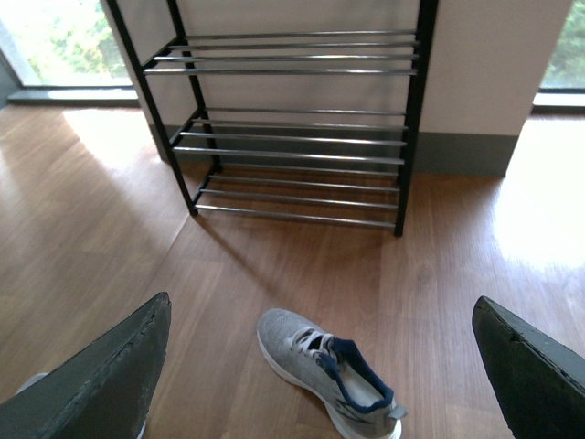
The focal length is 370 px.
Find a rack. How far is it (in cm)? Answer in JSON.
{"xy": [360, 180], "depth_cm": 92.7}
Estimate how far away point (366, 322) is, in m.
0.633
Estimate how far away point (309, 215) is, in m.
0.836
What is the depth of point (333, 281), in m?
0.698
